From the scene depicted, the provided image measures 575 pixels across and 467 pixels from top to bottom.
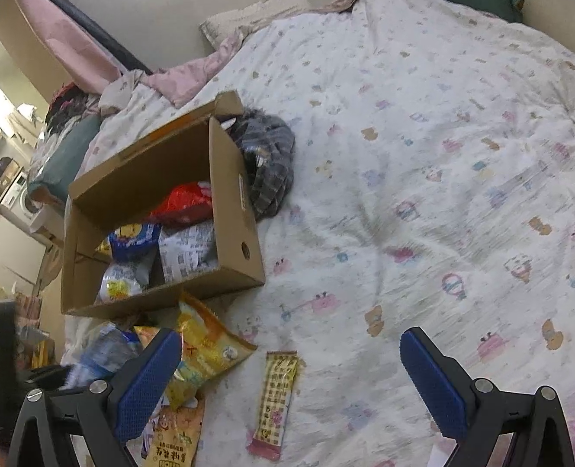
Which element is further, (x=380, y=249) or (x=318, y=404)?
(x=380, y=249)

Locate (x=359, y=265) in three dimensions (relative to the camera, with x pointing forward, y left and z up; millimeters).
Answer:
(251, -70, -30)

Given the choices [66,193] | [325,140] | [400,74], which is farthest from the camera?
[66,193]

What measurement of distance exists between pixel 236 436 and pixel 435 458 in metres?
0.171

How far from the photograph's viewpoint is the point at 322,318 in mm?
226

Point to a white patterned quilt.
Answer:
[431,183]

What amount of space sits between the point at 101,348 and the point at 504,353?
1.122ft

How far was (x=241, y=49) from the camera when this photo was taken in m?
0.767

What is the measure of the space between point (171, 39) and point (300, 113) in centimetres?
141.5

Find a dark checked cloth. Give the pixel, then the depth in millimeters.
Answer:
(267, 157), 321 millimeters

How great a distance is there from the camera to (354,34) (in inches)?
24.64

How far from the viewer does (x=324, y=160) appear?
1.119 feet

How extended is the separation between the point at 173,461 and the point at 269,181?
12.85 inches

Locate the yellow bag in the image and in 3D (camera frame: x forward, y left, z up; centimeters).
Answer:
(206, 347), at (21.3, 7.2, -10.0)

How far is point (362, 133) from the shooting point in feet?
1.098

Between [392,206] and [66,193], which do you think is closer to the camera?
[392,206]

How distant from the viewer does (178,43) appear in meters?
1.202

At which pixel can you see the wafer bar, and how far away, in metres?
(277, 399), 0.183 metres

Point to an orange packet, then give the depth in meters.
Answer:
(176,447), 0.179 meters

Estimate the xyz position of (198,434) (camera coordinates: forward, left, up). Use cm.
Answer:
(19.6, 9.0, -19.5)

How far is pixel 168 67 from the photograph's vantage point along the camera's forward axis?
4.230ft

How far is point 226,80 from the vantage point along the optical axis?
2.213 feet
